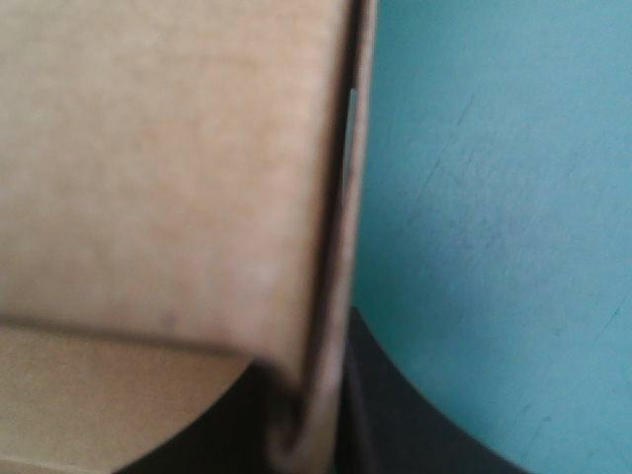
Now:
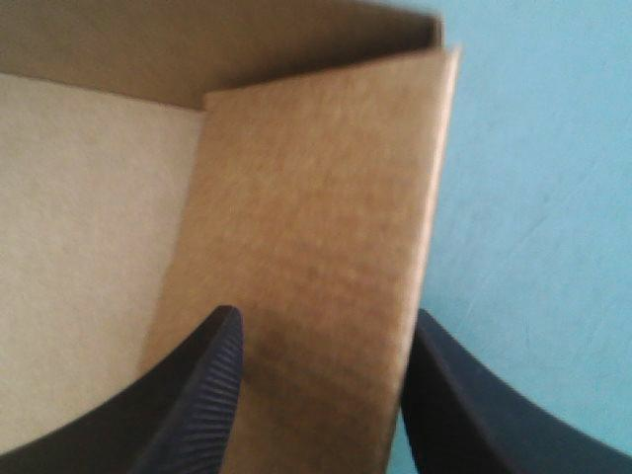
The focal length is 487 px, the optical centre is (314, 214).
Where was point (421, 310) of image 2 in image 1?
on the gripper
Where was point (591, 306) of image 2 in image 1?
[615, 223]
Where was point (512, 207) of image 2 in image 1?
[559, 167]
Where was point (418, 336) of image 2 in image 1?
on the gripper
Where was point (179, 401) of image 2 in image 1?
on the gripper
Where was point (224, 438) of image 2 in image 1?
on the gripper
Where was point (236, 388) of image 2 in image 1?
on the gripper
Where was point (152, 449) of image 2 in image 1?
on the gripper
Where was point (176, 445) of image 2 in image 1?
on the gripper
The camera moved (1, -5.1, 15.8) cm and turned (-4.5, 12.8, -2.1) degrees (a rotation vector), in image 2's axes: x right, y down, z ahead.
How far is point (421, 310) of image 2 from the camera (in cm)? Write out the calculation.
Same point in image 1: it moves with the camera, so can't triangulate
Depth ≈ 11.5 cm
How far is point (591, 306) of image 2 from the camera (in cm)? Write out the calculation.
Same point in image 1: (615, 223)
Lens distortion: small
Corrected for the turn = (615, 223) rotated by (4.5, -12.8, 2.1) degrees = (481, 194)
Shift in y = 194 − 306 = -112 px
Pixels from centre = 194 − 214 = -20 px
Depth = (focal length × move down − pixels from centre × move ahead) / shift = (487 × (-5.1) − (-20) × 15.8) / (-112) = (-2483.7 − (-316)) / (-112) = -2167.7 / (-112) = 19.4 cm
